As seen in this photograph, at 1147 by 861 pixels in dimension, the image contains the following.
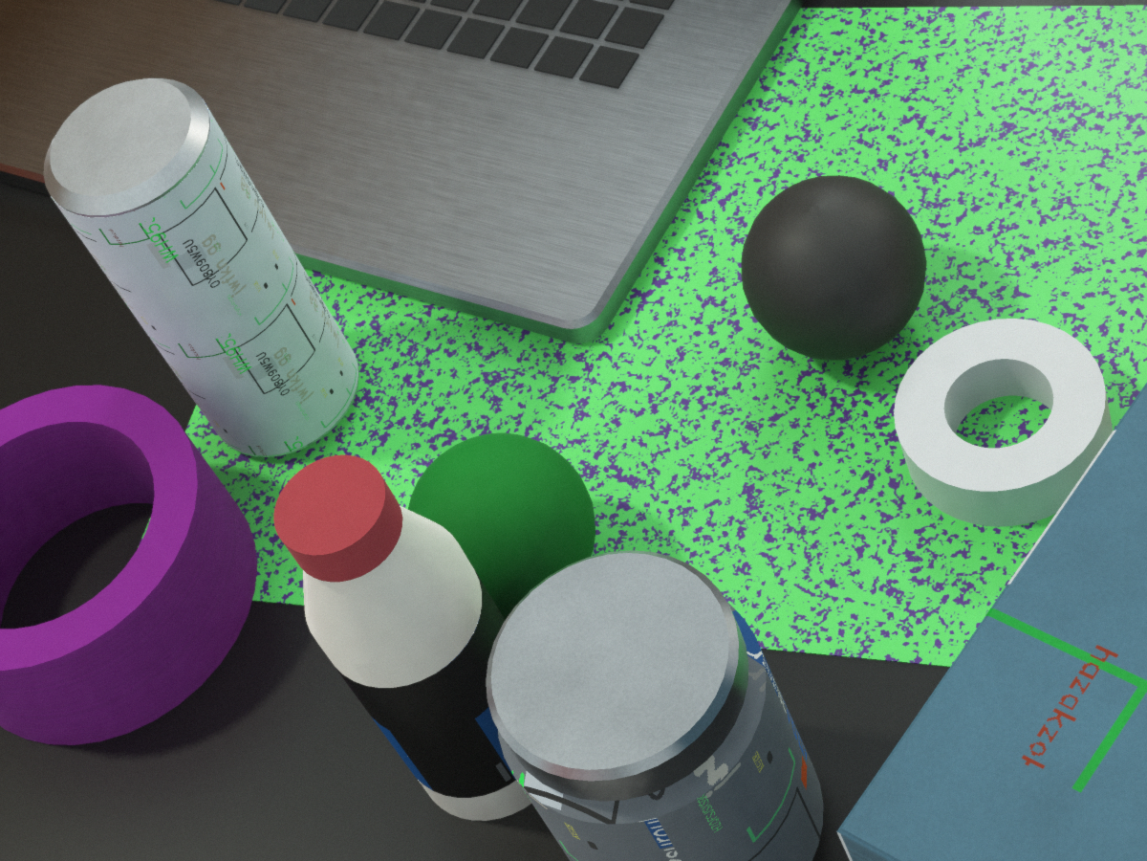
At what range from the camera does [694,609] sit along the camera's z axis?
60.4cm

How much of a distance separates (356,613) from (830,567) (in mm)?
164

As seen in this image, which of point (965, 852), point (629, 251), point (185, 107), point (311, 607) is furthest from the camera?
point (629, 251)

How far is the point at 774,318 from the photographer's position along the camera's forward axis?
28.78 inches

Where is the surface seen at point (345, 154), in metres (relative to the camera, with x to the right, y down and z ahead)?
(-0.081, -0.098, 0.858)

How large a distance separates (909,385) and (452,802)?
0.18 metres

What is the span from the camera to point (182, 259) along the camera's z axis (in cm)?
71.8

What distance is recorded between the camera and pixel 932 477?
2.304ft

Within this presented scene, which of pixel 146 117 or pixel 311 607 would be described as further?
pixel 146 117

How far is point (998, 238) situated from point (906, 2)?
114 millimetres

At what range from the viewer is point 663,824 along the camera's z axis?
60.0cm

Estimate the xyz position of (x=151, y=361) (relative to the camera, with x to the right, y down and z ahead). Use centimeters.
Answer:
(-14.7, -2.4, 84.5)

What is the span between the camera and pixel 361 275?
829mm

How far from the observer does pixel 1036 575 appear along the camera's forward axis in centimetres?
45.7

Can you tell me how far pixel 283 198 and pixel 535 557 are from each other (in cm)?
21.6

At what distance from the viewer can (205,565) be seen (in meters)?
0.74
